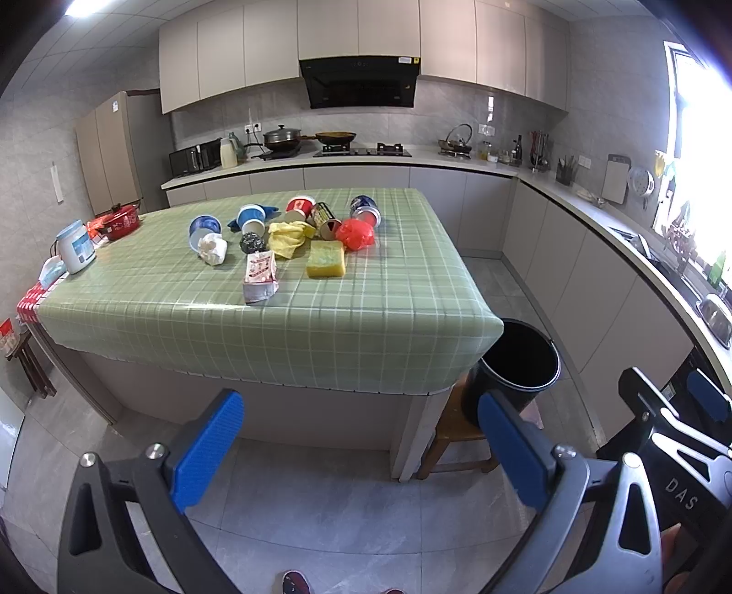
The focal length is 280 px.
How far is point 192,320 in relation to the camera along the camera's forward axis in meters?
0.404

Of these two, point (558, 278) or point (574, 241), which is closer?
point (574, 241)

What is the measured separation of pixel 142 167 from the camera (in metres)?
1.584

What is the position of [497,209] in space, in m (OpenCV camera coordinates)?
(1.103, -0.812, 1.894)

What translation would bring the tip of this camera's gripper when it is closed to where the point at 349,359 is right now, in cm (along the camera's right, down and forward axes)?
(-1.2, 3.7, 28.8)

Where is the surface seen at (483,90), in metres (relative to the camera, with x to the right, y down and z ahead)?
(1.089, -1.922, 1.666)

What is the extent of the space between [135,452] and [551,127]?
149.87 inches

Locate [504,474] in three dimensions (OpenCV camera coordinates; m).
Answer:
(0.609, 0.675, 0.901)

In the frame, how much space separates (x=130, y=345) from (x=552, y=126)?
3103mm

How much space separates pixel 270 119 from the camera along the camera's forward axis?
195.9 cm

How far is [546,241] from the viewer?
1451 mm

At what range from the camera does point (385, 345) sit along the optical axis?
1.317ft

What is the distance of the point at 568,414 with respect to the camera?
1059 mm

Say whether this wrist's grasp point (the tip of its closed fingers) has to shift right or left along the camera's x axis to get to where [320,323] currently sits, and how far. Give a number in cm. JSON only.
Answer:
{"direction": "left", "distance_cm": 5.2}

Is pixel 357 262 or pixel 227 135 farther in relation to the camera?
pixel 227 135

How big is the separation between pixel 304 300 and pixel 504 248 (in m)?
2.189

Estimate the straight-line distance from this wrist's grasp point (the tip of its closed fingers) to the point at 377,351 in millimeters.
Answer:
279

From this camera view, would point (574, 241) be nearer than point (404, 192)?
No

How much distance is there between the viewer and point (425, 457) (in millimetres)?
836

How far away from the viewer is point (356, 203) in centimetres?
59.9

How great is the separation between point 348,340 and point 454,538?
3.063ft

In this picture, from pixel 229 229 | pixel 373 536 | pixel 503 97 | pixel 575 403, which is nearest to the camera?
pixel 229 229

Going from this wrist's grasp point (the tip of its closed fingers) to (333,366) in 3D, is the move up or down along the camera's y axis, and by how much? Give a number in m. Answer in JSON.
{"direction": "down", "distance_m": 0.050}

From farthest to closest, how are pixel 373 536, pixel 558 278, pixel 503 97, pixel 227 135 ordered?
pixel 227 135 → pixel 503 97 → pixel 558 278 → pixel 373 536

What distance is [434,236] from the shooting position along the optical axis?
22.85 inches

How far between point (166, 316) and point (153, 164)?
238.5 cm

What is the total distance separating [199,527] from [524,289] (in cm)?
238.3
